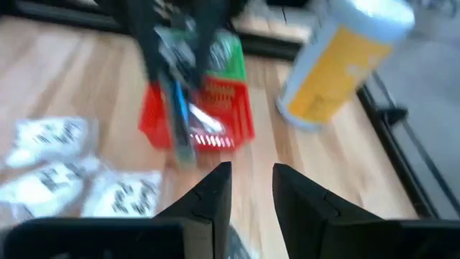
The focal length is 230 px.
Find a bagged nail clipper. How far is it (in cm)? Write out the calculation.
Location: (123, 197)
Edges: (90, 194), (159, 194)
Size in the image = 159 - 90 = 69 px
True size: about 7.8 cm
Depth = focal length * true size / size in the image = 230 * 7.8 / 69 = 26.0 cm
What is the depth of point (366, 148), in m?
0.437
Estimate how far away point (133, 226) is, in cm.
3.5
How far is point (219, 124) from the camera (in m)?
0.387
